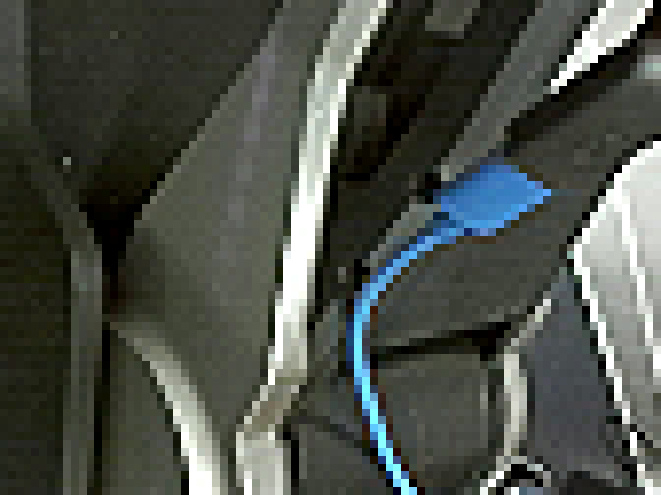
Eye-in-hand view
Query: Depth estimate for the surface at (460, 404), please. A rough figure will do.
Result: Measured from the camera, the surface at (460, 404) is 27 cm away.
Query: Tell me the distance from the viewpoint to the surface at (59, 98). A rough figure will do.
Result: Relative to the camera, the surface at (59, 98) sits at a depth of 27 cm.
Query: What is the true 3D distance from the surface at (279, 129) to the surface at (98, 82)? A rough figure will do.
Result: The surface at (279, 129) and the surface at (98, 82) are 13 cm apart.
